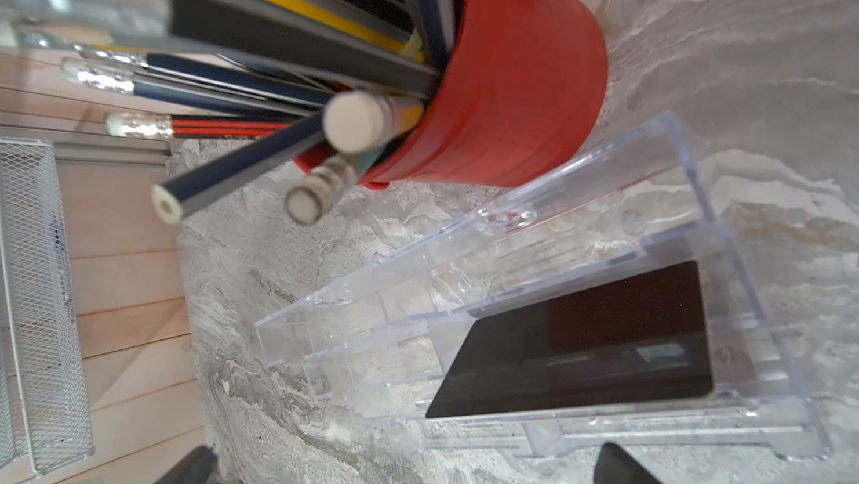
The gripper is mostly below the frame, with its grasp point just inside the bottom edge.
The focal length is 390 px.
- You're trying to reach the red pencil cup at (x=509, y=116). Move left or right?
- Relative to my fingers, the red pencil cup at (x=509, y=116) is on my right.
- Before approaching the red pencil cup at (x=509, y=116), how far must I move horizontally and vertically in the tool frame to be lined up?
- The alignment correction needed for the red pencil cup at (x=509, y=116) in the gripper frame is 3.6 centimetres right and 6.5 centimetres up.
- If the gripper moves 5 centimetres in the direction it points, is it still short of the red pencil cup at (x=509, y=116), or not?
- Yes.
